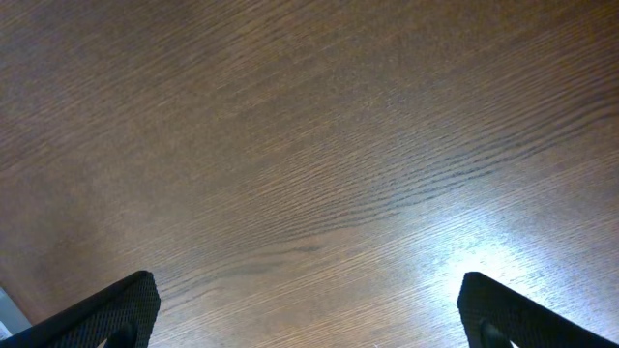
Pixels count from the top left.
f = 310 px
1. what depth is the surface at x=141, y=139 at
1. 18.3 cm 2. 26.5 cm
2
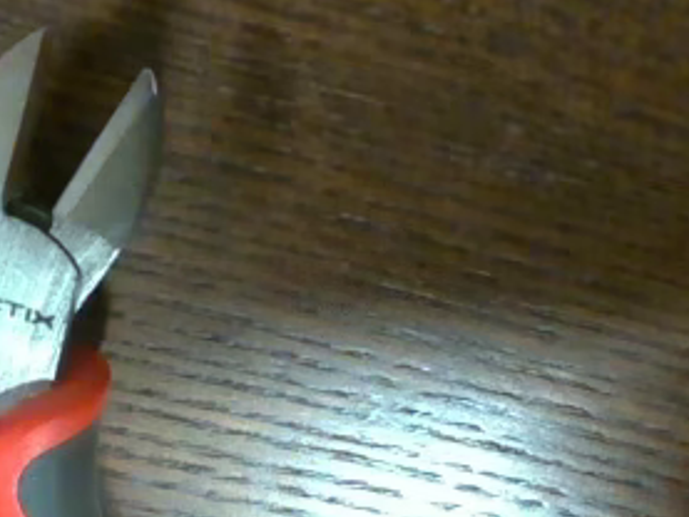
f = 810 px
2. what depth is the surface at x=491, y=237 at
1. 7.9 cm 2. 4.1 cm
1
